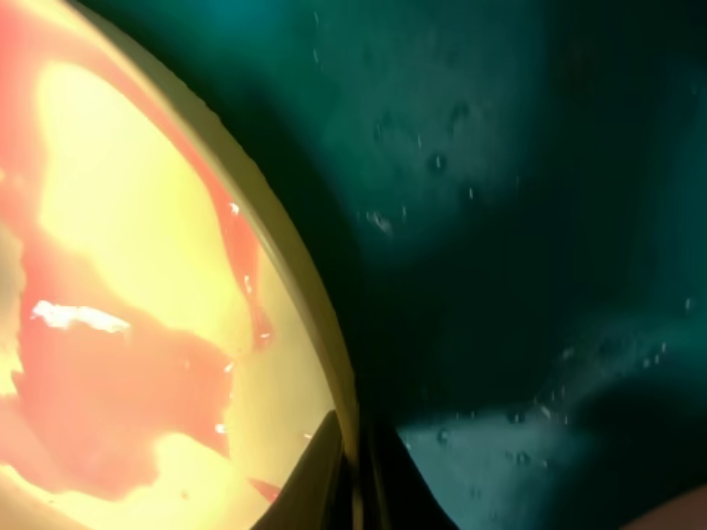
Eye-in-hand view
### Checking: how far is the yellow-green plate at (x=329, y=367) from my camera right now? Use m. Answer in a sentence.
The distance from the camera to the yellow-green plate at (x=329, y=367) is 0.094 meters.

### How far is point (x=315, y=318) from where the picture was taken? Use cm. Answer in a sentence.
The estimated depth of point (x=315, y=318) from the camera is 9.3 centimeters.

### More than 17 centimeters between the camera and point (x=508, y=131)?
no

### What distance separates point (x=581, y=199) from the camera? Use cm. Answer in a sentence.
The depth of point (x=581, y=199) is 7.3 centimeters.

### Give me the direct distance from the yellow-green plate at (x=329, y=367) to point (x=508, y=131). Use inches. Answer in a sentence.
Between the yellow-green plate at (x=329, y=367) and point (x=508, y=131), the distance is 2.1 inches.

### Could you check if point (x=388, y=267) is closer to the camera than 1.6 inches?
no

